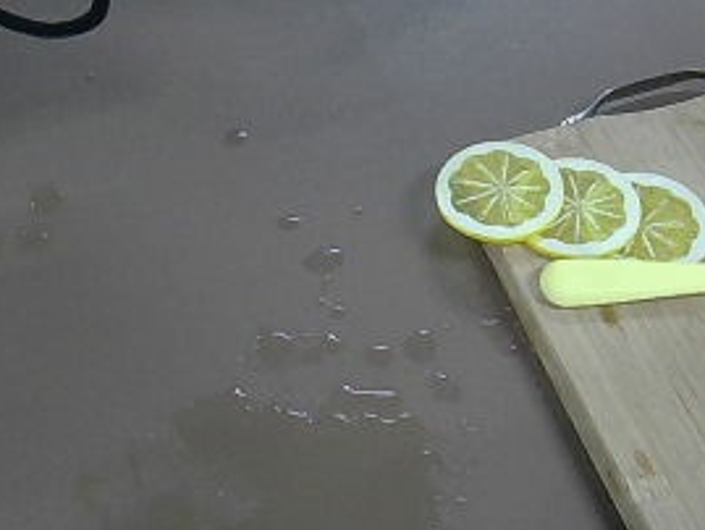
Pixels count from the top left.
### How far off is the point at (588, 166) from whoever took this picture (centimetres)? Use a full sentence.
Relative to the camera, the point at (588, 166) sits at a depth of 57.9 centimetres.

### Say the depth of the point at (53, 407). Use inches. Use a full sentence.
The range from the camera to the point at (53, 407) is 20.5 inches.

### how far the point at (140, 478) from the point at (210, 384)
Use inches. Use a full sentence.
Going straight from the point at (140, 478) to the point at (210, 384) covers 2.1 inches.

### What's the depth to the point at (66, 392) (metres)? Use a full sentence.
In camera coordinates, the point at (66, 392) has a depth of 0.524 metres.

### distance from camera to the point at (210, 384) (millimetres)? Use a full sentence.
The camera is separated from the point at (210, 384) by 531 millimetres.

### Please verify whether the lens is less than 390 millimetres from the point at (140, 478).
Nope

